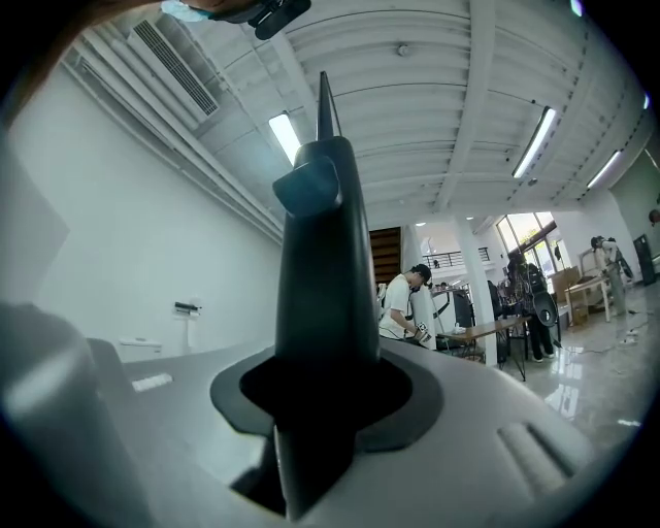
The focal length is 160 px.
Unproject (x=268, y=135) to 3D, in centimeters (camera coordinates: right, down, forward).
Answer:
(-60.7, -128.9, 128.8)

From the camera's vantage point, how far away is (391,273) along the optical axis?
11.539ft

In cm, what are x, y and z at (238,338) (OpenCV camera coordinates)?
(-114.1, 100.2, 171.4)

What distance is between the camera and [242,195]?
5.496ft

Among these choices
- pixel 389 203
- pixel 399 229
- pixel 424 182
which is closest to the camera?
pixel 424 182

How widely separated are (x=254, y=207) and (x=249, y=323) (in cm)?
162.0

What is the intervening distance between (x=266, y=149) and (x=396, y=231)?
2.735 m

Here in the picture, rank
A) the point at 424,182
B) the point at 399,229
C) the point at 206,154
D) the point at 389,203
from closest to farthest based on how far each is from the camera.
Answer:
the point at 206,154 → the point at 424,182 → the point at 389,203 → the point at 399,229

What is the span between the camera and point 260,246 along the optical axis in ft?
8.067

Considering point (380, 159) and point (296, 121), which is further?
point (380, 159)

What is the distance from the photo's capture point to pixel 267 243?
2655 millimetres

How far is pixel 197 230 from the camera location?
1420mm

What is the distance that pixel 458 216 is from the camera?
2110 mm

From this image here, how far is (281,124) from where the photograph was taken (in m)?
0.975

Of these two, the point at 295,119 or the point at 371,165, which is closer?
the point at 295,119

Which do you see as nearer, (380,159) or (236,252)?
(380,159)

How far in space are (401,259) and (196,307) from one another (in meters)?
3.708

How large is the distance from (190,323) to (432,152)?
328.7cm

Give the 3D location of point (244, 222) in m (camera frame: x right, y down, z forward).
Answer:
(-1.259, -0.587, 2.169)

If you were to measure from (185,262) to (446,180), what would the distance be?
337.8 centimetres

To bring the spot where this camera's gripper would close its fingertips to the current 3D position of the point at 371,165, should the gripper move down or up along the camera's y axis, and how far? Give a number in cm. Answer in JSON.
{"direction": "up", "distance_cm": 124.2}

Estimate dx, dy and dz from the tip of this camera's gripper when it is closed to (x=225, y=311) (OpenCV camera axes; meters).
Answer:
(-1.221, 0.562, 1.515)

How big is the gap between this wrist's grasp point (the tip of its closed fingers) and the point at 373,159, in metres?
2.065

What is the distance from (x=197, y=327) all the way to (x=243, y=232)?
141.7 cm

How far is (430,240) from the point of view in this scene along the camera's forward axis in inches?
122.69

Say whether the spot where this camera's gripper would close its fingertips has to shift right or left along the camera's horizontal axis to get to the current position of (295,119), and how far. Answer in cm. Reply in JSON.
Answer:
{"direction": "left", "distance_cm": 30.3}

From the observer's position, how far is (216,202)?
1.684m
